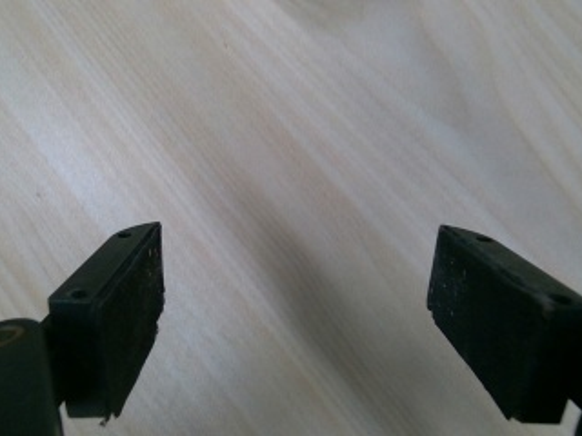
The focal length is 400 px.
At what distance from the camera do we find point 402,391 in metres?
0.15

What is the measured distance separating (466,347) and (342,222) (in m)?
0.07

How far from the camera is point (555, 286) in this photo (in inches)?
2.83

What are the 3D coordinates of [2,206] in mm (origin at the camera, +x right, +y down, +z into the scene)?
(-114, -5, 147)

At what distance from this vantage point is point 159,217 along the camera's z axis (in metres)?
0.15

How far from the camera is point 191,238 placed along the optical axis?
148mm

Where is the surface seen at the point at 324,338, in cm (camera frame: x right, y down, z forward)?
(1.2, 4.5, 14.8)

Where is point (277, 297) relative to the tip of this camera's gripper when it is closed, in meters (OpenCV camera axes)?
(-0.004, 0.023, 0.035)

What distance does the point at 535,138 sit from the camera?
150 millimetres

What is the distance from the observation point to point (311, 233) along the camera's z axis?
0.15 m

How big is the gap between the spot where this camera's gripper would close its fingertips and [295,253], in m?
0.04

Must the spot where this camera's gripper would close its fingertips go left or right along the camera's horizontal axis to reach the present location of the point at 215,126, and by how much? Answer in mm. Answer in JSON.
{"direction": "left", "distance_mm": 28}

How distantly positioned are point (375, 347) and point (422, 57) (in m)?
0.11

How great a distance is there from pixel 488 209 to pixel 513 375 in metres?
0.09

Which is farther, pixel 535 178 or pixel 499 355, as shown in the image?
pixel 535 178

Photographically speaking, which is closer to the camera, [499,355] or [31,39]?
[499,355]

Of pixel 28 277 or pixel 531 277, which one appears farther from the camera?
pixel 28 277

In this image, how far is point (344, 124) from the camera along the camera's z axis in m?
0.15

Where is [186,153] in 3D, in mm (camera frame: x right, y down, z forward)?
(-40, -25, 148)

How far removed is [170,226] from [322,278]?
0.06 m

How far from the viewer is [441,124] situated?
0.15 m

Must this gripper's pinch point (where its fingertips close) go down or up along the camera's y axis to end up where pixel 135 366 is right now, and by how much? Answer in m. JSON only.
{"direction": "down", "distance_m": 0.024}

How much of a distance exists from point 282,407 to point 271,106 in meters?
0.11

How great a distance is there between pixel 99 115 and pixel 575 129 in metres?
0.18

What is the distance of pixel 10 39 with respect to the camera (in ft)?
0.48
